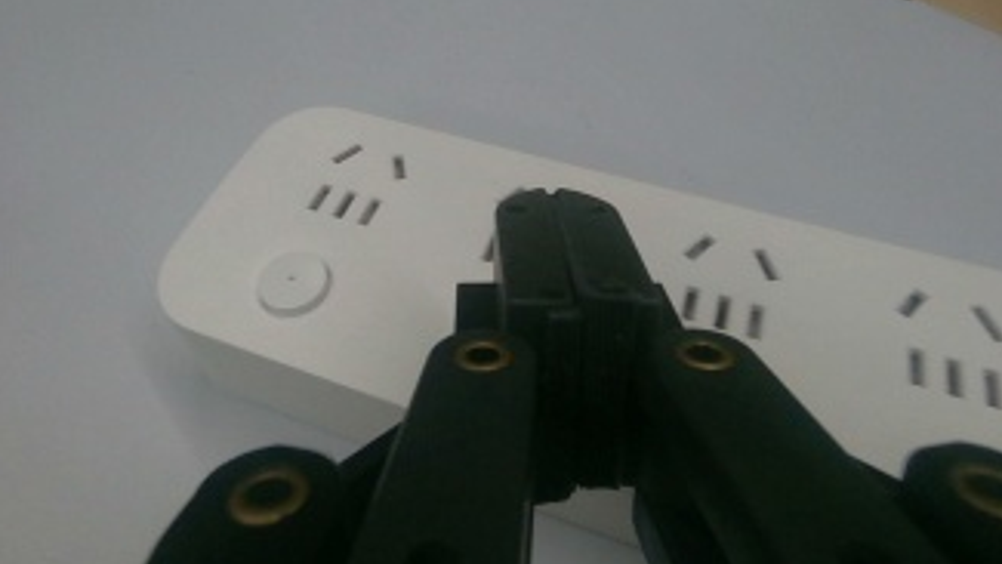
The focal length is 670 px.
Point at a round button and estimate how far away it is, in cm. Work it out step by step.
Location: (294, 285)
Edges: (260, 285), (328, 285)
Size in the image = 328 − 260 = 68 px
Real size ≈ 1.4 cm
Depth = focal length × real size / size in the image = 670 × 1.4 / 68 = 13.8 cm
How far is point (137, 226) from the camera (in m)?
0.191
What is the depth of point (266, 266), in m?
0.140
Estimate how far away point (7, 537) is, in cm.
14.0
